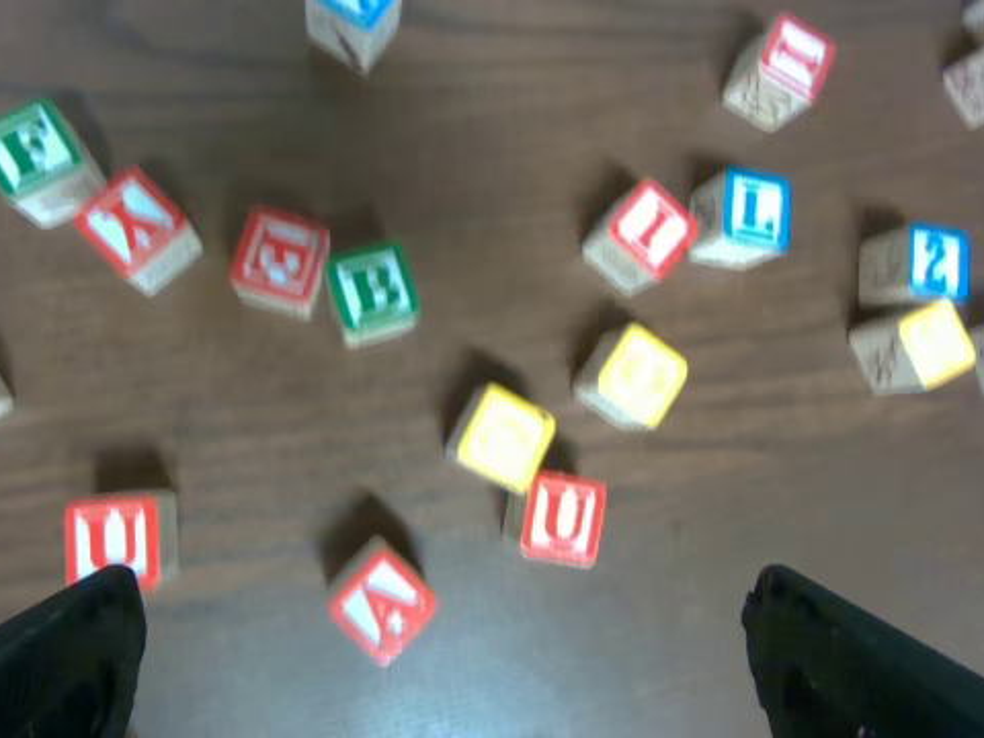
Question: From the camera's view, which side of the block seen at 39,165 should you push, right or left, to slide it toward the green-bordered cube seen at 374,288?
Answer: left

Question: If this image were rotated a full 360 degrees, on which side of the block seen at 39,165 would the yellow-faced cube seen at 501,439 be, right or left?
Answer: right

